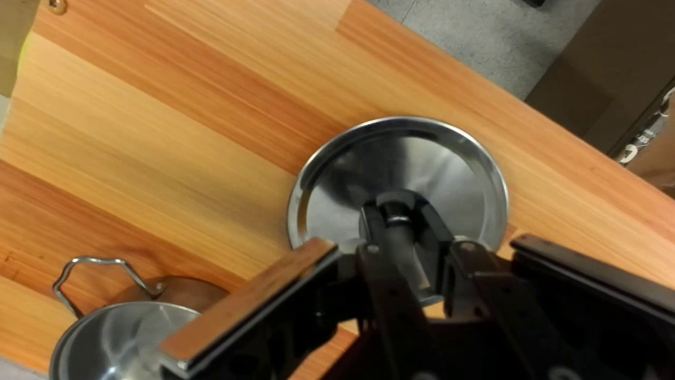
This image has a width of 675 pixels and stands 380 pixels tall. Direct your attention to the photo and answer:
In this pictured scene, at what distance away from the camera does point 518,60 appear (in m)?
0.713

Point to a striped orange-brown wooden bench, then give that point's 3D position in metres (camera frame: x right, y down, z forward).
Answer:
(174,126), at (-0.069, -0.027, 0.164)

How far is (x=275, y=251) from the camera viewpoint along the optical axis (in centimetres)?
18.3

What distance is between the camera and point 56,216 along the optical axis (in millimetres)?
179

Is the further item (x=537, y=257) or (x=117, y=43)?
(x=117, y=43)

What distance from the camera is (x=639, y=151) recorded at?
0.336 metres

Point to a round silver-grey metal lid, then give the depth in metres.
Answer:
(422,163), 0.166 metres

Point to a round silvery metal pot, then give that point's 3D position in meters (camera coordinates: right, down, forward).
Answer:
[113, 338], at (-0.097, 0.064, 0.167)

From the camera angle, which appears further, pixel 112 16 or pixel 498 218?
pixel 498 218

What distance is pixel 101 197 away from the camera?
0.175 m

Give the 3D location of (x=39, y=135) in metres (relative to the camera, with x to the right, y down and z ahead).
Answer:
(-0.128, -0.023, 0.166)

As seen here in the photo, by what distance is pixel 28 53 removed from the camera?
6.12 inches

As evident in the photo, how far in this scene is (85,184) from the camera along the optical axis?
0.568 feet

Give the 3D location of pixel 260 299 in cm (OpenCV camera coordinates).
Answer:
(-2.0, 2.8, 10.0)

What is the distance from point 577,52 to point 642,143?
1.188ft

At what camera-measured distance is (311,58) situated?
15.4 cm

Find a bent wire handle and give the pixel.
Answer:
(95,260)

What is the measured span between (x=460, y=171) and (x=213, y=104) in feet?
0.355

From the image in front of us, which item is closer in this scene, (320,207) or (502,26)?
(320,207)

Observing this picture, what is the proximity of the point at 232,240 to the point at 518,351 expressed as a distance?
0.135 m

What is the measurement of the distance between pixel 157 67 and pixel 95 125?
3.9 cm
